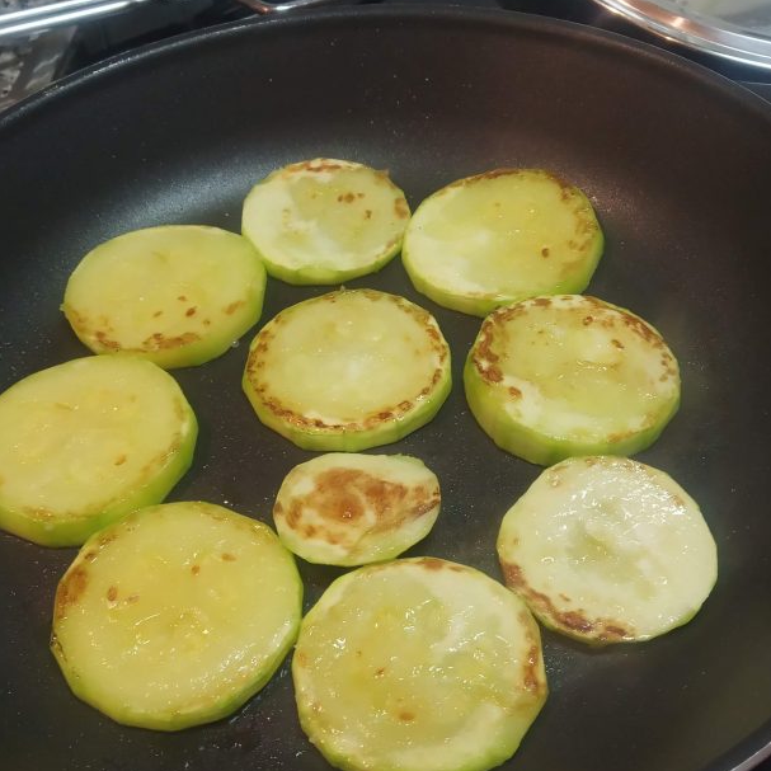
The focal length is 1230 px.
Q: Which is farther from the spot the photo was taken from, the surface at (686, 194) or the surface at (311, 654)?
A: The surface at (686, 194)
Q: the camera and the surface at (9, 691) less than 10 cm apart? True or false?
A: False
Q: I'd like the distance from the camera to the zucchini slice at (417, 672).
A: Roughly 25.7 cm
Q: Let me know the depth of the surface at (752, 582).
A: Roughly 27.5 cm
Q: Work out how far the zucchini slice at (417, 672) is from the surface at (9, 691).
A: Roughly 9.0 cm
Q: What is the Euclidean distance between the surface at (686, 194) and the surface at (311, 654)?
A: Roughly 16.6 cm
